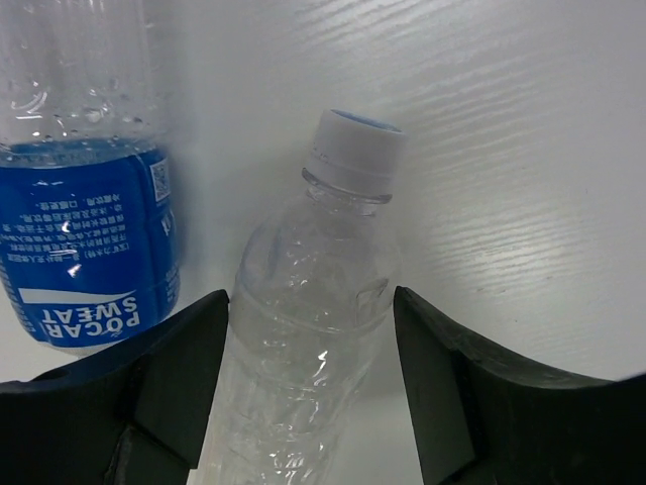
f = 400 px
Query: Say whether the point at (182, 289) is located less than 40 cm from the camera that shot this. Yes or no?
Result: Yes.
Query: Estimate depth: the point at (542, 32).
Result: Approx. 14.2 cm.
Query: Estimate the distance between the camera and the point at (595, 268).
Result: Approx. 17.3 cm.
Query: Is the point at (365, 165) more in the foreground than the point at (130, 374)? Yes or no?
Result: No.
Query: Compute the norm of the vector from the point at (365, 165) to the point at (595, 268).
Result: Approx. 11.1 cm.
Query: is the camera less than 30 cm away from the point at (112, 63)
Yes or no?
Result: Yes.
